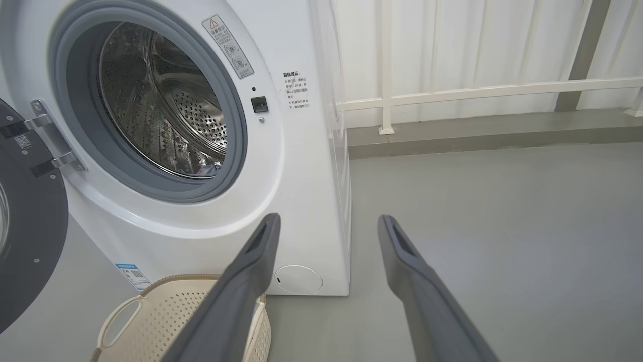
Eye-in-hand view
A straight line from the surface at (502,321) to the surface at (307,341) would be 0.39 meters long.
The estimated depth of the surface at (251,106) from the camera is 0.36 meters.
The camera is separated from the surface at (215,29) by 0.31 meters.
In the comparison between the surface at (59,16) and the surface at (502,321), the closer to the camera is the surface at (59,16).
